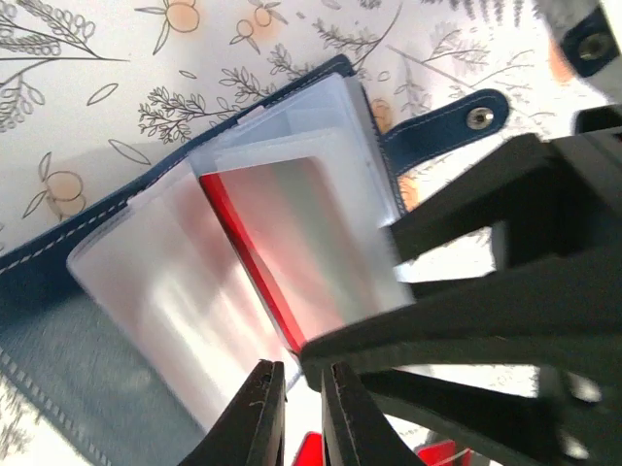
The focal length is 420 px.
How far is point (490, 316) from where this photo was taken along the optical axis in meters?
0.087

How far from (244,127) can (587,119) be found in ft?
0.360

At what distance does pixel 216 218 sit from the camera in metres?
0.143

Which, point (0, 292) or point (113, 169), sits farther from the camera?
point (113, 169)

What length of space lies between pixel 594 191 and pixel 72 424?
0.157 metres

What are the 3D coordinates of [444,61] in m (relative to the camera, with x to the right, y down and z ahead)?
(0.066, -0.085, 0.211)

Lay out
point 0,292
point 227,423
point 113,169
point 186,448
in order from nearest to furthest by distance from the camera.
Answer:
point 227,423, point 0,292, point 113,169, point 186,448

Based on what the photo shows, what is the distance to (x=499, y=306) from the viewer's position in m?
0.087

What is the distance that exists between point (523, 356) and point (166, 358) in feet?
0.341

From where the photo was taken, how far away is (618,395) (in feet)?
0.272

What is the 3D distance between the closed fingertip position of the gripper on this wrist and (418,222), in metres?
0.058

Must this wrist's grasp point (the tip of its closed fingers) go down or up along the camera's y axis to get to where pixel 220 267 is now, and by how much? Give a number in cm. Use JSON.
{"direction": "up", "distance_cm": 2.2}

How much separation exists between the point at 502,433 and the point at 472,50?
189mm

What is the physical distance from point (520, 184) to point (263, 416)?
0.091 meters

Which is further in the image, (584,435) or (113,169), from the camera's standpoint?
(113,169)

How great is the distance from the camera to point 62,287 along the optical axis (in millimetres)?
116

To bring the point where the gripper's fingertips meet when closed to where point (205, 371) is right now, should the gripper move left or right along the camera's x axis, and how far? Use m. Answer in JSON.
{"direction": "left", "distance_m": 0.036}

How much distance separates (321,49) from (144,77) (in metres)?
0.072

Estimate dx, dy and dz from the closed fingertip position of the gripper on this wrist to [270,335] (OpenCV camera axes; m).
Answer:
(-0.015, 0.007, 0.072)

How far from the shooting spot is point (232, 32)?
0.476 ft

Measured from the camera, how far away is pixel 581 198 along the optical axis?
0.346ft

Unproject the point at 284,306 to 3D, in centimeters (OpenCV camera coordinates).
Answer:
(-1.0, 2.7, 15.4)

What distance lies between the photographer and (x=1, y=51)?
10.8 centimetres

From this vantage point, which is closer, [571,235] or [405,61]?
[571,235]

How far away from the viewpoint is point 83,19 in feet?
0.388

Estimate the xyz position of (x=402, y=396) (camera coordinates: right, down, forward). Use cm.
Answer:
(2.5, 4.4, 11.4)

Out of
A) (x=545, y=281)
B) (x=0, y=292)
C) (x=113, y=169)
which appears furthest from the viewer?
(x=113, y=169)
